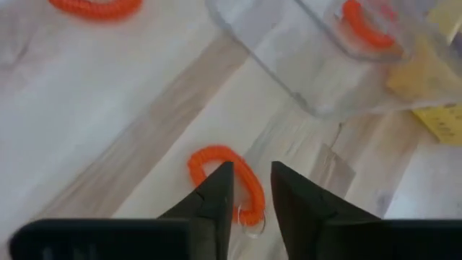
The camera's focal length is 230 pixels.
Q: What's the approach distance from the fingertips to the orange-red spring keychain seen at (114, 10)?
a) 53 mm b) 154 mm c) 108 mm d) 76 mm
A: d)
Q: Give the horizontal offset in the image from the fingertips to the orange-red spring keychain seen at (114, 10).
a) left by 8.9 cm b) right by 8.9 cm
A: a)
